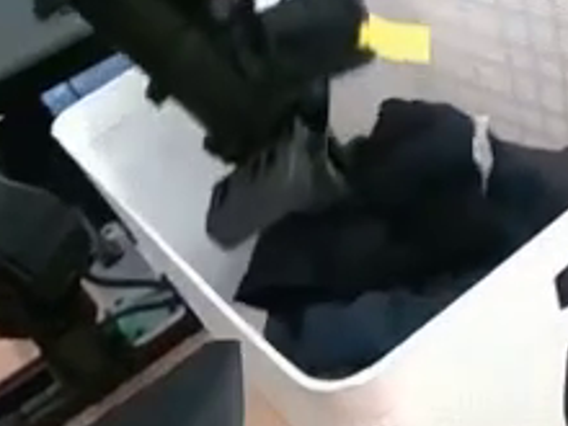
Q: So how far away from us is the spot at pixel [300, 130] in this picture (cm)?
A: 45.7 centimetres
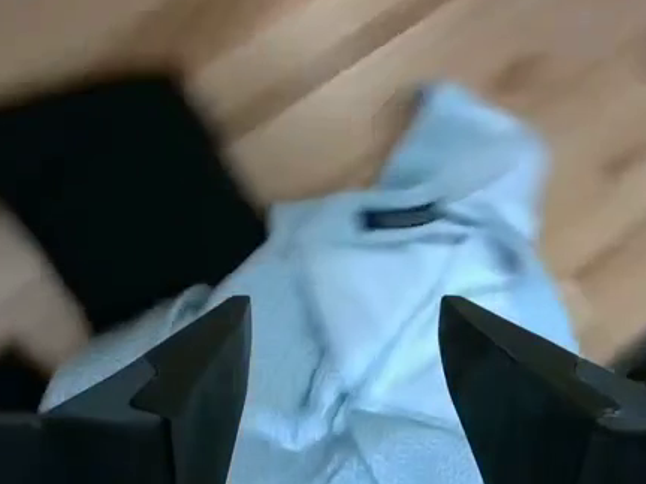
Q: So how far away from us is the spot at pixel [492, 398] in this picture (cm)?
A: 8.3 centimetres
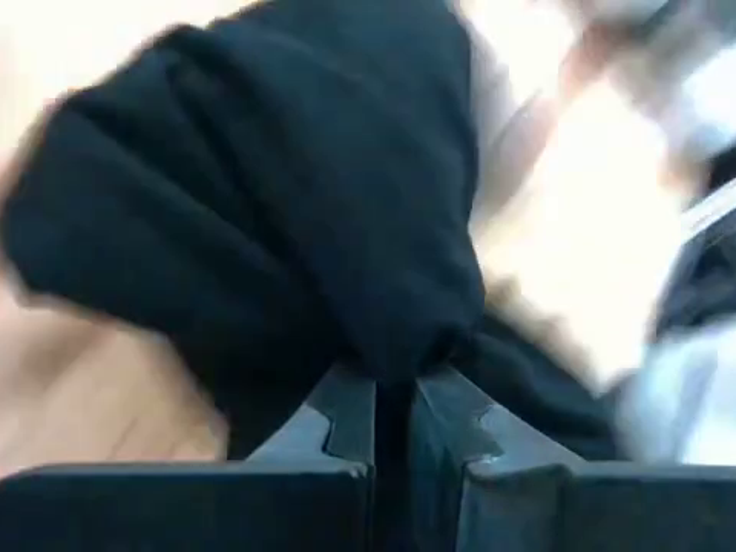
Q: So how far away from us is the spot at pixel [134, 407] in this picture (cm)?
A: 21.8 centimetres
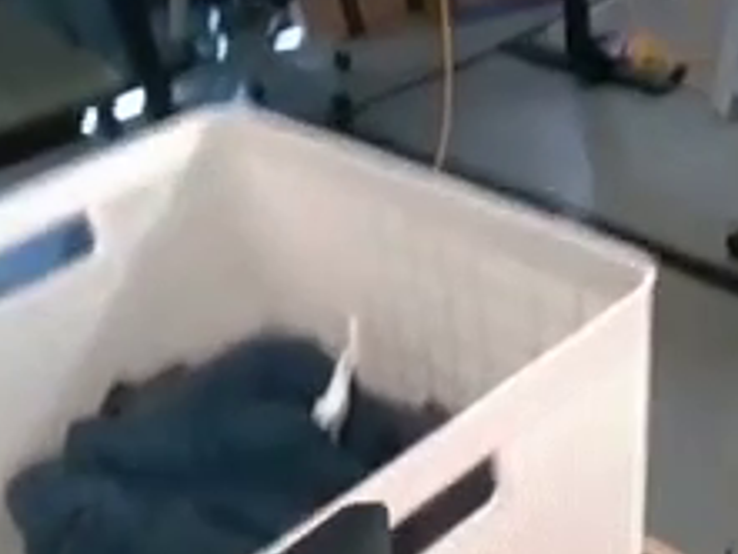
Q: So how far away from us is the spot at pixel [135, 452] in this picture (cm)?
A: 54.6 centimetres
